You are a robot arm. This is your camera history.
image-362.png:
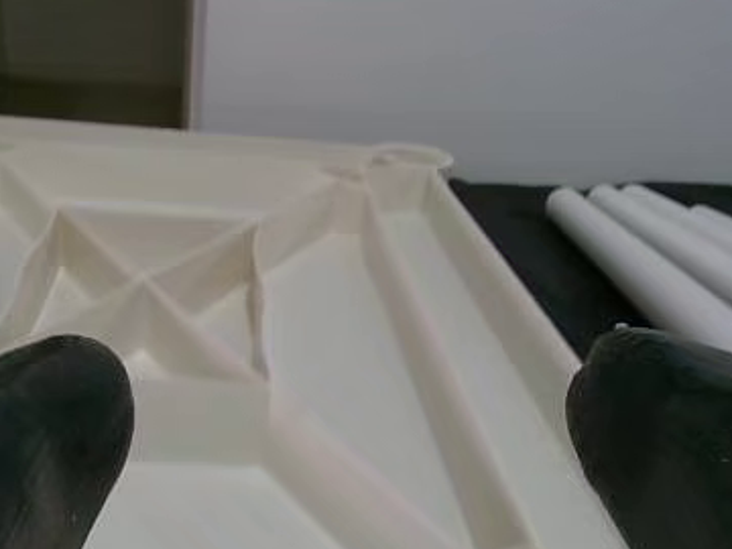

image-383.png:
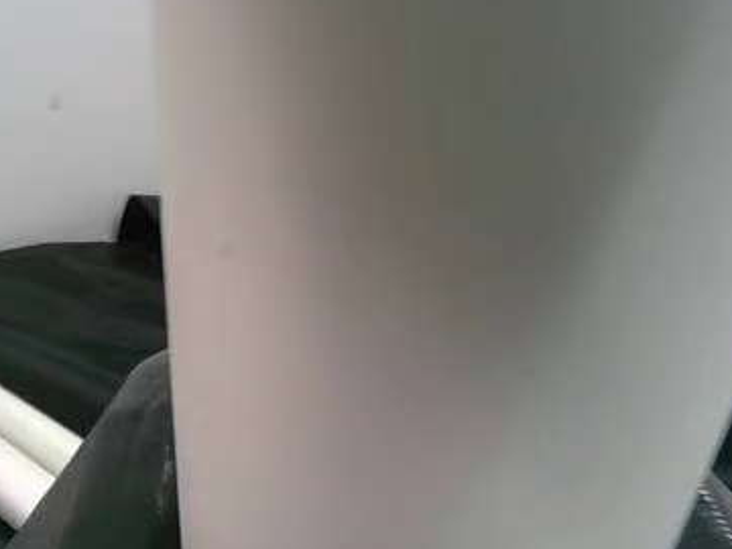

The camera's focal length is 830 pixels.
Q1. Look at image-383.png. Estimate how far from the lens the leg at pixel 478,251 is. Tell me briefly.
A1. About 5.0 cm.

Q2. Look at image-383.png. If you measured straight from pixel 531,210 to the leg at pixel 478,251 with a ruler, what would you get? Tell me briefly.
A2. Around 0.4 cm, point to point.

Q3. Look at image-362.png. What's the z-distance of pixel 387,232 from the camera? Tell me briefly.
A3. Roughly 47.6 cm.

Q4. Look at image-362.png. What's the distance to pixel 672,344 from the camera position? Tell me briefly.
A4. Roughly 9.1 cm from the viewpoint.

